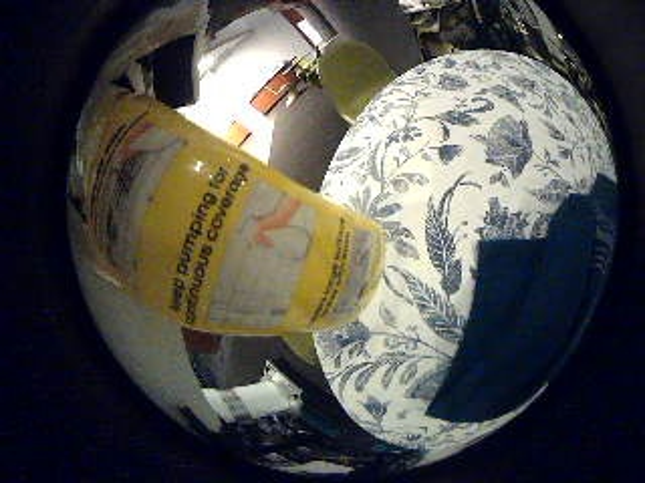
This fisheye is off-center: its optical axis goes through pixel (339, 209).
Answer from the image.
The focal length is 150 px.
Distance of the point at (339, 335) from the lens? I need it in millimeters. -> 155 mm
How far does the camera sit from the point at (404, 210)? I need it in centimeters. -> 18.3 cm
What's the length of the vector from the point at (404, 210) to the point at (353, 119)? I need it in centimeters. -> 95.4 cm
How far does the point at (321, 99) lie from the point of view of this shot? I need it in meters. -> 2.533 m
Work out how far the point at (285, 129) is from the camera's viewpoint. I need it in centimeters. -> 282.0 cm
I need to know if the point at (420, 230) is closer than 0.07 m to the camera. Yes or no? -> No
